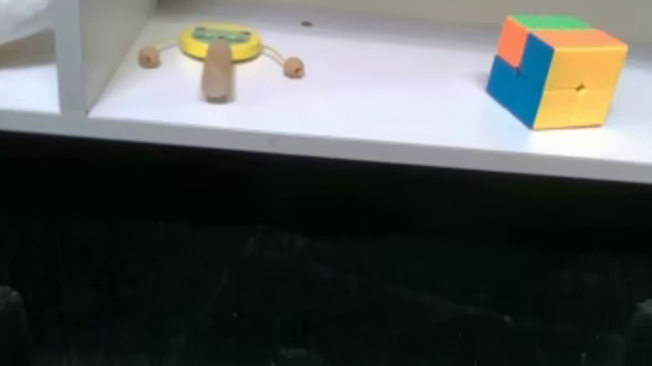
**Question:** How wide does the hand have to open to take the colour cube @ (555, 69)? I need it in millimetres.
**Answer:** 72 mm

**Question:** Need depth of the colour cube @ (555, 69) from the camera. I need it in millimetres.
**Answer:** 350 mm

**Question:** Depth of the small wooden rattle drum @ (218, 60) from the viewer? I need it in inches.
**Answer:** 15.2 in

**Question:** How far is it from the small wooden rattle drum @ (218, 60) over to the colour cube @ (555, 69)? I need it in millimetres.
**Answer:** 199 mm

